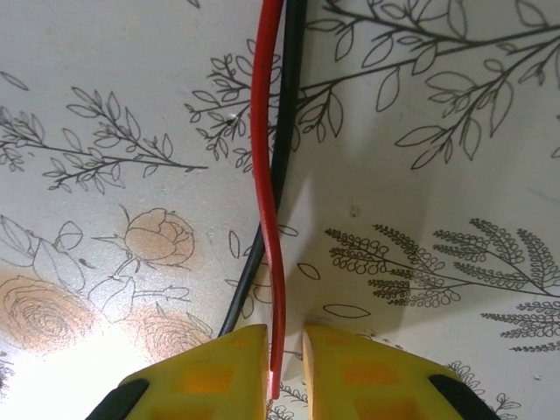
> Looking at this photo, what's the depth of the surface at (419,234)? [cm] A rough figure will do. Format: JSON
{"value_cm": 7}
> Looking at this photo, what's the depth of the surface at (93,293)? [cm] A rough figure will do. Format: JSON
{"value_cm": 10}
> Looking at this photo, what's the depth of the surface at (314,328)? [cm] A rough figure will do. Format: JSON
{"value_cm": 8}
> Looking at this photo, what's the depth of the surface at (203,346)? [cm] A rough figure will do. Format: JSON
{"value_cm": 8}
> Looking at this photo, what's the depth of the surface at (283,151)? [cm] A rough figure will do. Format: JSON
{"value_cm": 7}
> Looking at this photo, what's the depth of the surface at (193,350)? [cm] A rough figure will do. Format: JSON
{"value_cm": 8}
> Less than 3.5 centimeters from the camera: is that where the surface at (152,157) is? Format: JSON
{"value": false}
